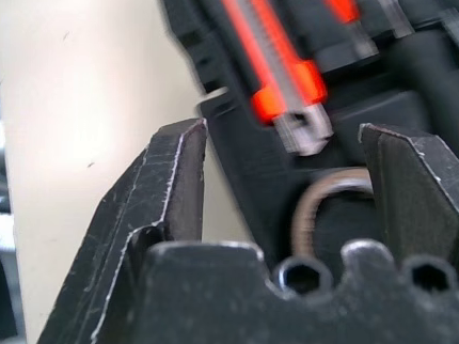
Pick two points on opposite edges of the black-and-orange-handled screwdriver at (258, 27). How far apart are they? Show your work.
Actual size ≈ 2.7 cm
Opposite edges: (225, 45), (278, 17)
Apparent size = √((278 - 225)² + (45 - 17)²) = 60 px
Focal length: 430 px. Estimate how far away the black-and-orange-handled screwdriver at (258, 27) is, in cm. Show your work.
Depth = focal length · actual size / apparent size = 430 · 2.7 / 60 = 19.4 cm
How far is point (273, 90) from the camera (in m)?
0.17
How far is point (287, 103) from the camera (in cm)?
17.0
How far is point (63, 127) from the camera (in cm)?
20.5
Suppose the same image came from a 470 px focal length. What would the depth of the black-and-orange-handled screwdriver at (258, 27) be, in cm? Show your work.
Depth = focal length · actual size / apparent size = 470 · 2.7 / 60 = 21.1 cm
